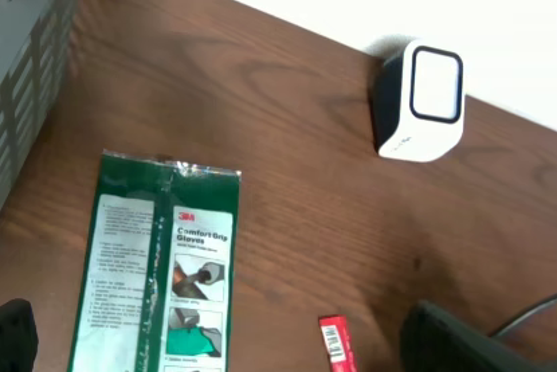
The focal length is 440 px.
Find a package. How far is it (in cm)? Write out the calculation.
Pixel: (148, 359)
Opposite edges: (83, 281), (229, 299)
Size in pixels = √((229 − 83)² + (299 − 281)²) = 147 px
Real size ≈ 13.6 cm
Distance from the camera = focal length × real size ÷ size in pixels = 440 × 13.6 ÷ 147 = 40.7 cm
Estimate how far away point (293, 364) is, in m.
0.414
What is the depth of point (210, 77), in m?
0.504
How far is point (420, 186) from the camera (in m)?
0.536
